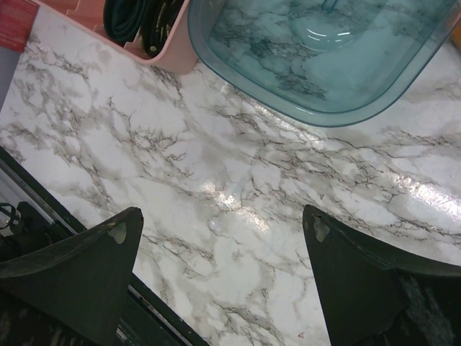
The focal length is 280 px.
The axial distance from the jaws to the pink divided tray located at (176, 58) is 26.2 cm.
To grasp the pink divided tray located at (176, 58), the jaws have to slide left.
